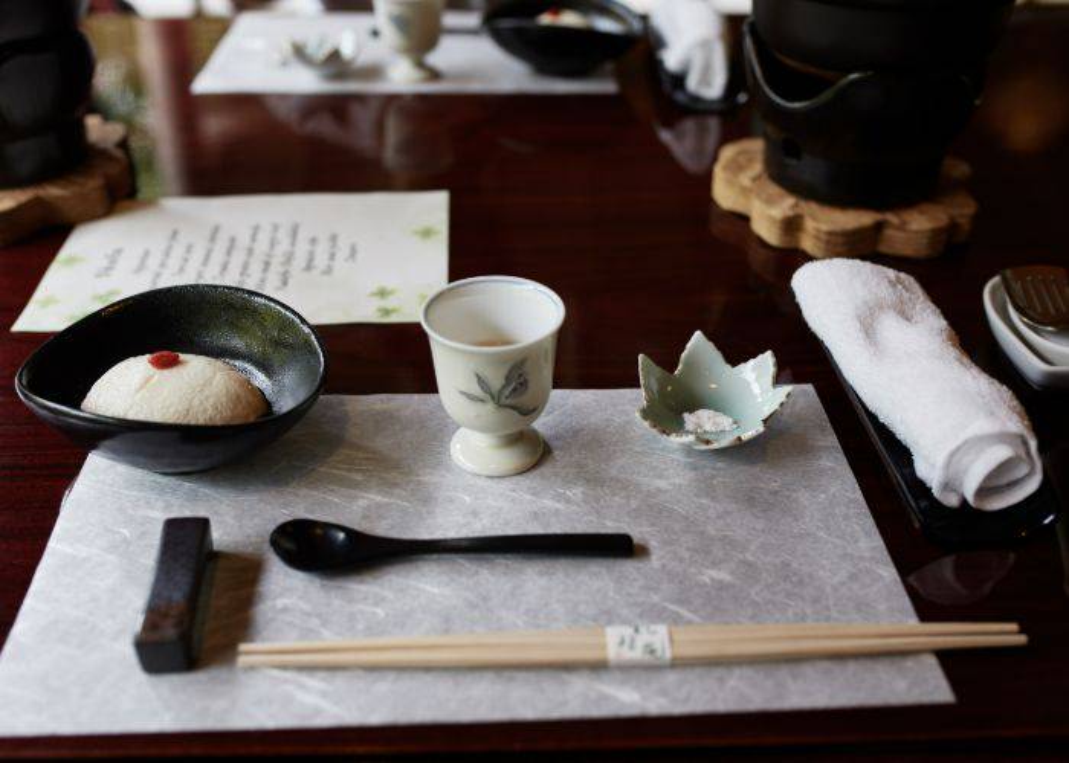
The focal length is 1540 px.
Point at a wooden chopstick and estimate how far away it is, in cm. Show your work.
Location: (593, 647)
Edge pixels: (238, 659), (1020, 635)
Apparent span = √((1020 − 238)² + (659 − 635)²) = 782 px
True span ≈ 24.7 cm
Depth = focal length × true span / apparent span = 1540 × 24.7 / 782 = 48.6 cm
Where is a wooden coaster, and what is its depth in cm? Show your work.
Location: (836, 220)
Edge pixels: (713, 193), (970, 229)
Apparent span = √((970 − 713)² + (229 − 193)²) = 260 px
True span ≈ 11.9 cm
Depth = focal length × true span / apparent span = 1540 × 11.9 / 260 = 70.5 cm
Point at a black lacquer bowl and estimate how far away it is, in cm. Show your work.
Location: (177, 330)
Edge pixels: (16, 388), (324, 354)
Apparent span = √((324 − 16)² + (388 − 354)²) = 310 px
True span ≈ 11.6 cm
Depth = focal length × true span / apparent span = 1540 × 11.6 / 310 = 57.6 cm
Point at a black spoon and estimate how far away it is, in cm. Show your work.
Location: (371, 550)
Edge pixels: (271, 547), (634, 547)
Apparent span = 634 − 271 = 363 px
True span ≈ 12.3 cm
Depth = focal length × true span / apparent span = 1540 × 12.3 / 363 = 52.2 cm
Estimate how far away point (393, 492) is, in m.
0.547
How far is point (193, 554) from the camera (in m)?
0.501
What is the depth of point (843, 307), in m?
0.596
